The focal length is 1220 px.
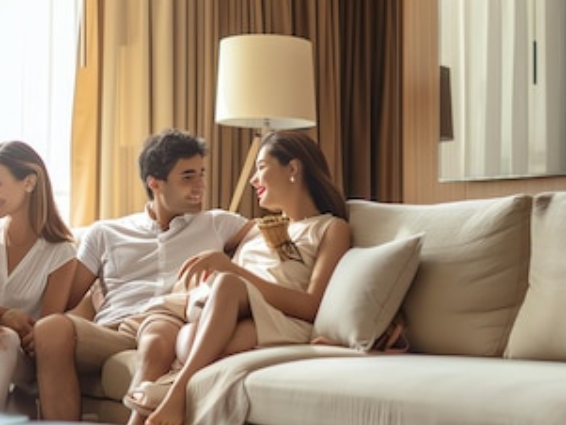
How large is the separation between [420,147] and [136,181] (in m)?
1.30

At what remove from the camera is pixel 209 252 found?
3.55 metres

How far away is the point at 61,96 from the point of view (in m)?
5.47

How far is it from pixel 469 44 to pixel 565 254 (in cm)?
236

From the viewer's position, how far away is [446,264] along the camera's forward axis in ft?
11.0

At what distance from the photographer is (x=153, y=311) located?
3.70 metres

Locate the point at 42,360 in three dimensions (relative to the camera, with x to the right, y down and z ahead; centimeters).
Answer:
(-71, 44, 357)

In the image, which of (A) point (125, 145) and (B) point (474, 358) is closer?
(B) point (474, 358)

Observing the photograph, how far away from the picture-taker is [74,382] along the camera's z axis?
11.8ft

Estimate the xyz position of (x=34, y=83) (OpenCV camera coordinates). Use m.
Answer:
(-1.11, -0.57, 5.40)

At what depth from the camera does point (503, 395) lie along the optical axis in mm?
2396

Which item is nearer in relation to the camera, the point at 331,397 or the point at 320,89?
the point at 331,397

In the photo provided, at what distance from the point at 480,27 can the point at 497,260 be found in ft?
7.10

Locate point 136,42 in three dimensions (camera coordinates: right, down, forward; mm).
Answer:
(-676, -784, 5595)

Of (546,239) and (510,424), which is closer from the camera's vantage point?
(510,424)

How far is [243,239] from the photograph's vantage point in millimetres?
3963

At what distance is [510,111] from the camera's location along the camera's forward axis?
5.06 metres

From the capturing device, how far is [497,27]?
5.13 metres

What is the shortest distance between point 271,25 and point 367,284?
9.58 ft

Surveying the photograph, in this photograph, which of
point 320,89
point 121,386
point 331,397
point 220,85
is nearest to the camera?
point 331,397

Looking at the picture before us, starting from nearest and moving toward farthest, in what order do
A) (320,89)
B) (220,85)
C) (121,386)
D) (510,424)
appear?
1. (510,424)
2. (121,386)
3. (220,85)
4. (320,89)

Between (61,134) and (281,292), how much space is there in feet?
7.41

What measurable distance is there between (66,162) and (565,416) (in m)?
3.63
